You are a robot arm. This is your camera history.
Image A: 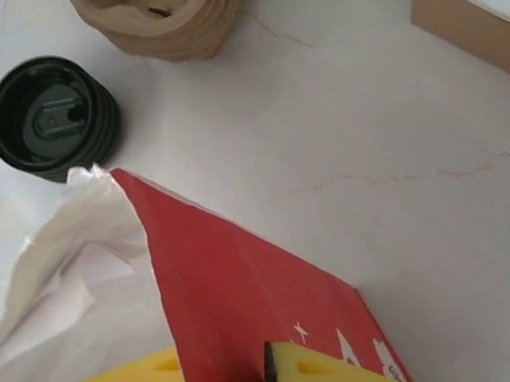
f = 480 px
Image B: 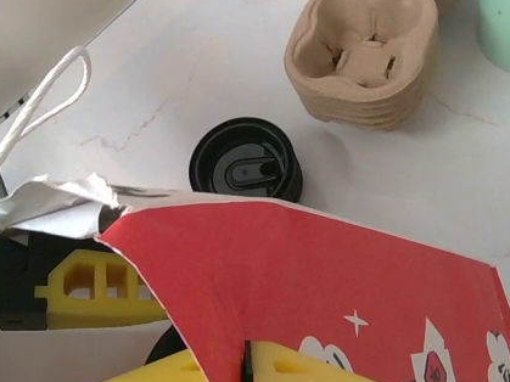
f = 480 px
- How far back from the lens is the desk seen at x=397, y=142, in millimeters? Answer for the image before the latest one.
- approximately 327 mm
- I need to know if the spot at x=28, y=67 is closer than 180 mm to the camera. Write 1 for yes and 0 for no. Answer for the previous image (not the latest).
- 0
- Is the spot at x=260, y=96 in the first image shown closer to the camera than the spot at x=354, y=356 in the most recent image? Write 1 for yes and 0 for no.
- 0
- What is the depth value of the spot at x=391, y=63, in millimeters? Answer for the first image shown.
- approximately 339 mm
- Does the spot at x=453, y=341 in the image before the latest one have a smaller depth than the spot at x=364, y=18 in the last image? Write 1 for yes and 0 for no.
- 1
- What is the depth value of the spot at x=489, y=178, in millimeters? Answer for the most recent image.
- approximately 373 mm
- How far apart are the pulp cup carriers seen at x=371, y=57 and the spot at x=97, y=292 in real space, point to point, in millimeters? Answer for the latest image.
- approximately 321 mm
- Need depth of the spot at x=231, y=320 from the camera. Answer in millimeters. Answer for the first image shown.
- approximately 83 mm
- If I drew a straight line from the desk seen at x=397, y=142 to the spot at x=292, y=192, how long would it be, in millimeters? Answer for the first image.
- approximately 78 mm
